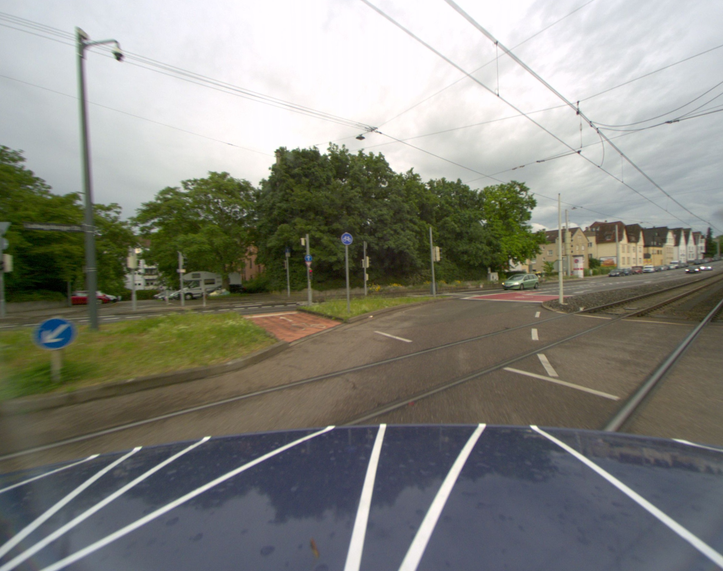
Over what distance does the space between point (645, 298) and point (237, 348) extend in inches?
799

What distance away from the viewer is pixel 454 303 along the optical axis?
45.8 ft

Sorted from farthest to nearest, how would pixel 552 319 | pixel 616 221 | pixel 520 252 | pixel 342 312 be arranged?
pixel 616 221
pixel 520 252
pixel 342 312
pixel 552 319

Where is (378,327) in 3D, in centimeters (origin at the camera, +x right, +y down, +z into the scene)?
(56, 131, 922)

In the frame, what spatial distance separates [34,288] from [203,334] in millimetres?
22596

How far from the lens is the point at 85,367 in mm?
5133

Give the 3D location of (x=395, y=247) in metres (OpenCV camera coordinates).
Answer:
(3.10, -3.32, 25.52)

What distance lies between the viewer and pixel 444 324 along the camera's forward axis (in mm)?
8741

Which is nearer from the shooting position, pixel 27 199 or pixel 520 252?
pixel 27 199

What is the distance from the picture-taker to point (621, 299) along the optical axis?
14255mm

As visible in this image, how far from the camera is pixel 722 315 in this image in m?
9.49

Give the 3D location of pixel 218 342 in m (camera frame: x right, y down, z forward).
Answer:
(-3.08, 1.22, 6.66)

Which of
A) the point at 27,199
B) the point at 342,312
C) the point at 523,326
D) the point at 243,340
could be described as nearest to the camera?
the point at 243,340

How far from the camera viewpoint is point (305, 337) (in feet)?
25.9

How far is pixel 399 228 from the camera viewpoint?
2496 centimetres

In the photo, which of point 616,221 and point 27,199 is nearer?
point 27,199

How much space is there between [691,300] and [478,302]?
33.8 ft

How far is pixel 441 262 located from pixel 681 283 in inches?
866

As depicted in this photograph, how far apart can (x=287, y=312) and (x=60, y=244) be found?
17.4 metres

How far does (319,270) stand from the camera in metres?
24.4

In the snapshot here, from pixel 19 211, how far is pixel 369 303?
70.2ft

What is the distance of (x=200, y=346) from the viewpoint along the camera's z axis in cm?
617
